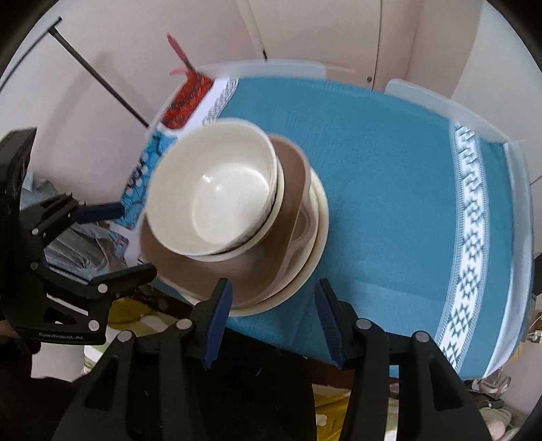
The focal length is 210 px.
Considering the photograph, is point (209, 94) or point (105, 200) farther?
point (105, 200)

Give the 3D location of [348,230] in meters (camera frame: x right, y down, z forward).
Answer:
(0.077, 0.000, 0.200)

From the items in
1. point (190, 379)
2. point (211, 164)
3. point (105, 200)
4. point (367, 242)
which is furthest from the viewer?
point (105, 200)

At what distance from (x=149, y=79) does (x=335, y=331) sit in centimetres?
87.3

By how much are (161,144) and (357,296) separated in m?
0.350

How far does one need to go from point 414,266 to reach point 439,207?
77 mm

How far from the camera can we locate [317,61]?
90.6 centimetres

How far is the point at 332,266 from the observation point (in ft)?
0.644

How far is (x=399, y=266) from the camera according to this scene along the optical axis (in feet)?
0.591

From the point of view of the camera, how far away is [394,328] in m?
0.166

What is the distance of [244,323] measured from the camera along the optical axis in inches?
7.89

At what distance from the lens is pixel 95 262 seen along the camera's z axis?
35.4 cm

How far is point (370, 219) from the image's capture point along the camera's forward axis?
0.197 meters

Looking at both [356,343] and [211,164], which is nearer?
[356,343]

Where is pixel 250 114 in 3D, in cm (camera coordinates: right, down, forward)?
(-3.0, -16.3, 25.9)

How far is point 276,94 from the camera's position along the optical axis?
25.7 cm

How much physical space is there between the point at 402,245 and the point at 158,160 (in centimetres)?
35.3

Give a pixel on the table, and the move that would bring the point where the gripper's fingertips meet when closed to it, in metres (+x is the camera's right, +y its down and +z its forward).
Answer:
(407, 190), offset (0.149, -0.081, 0.063)
